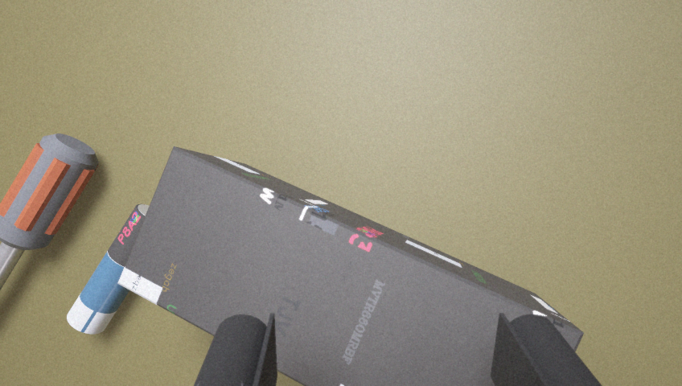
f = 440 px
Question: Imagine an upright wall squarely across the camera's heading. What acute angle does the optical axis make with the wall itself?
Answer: 12°.

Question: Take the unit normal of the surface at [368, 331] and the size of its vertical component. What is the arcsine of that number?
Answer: 90°.

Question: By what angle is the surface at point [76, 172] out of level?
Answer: 70°.

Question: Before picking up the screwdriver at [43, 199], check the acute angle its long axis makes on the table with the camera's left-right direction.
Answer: 55°.

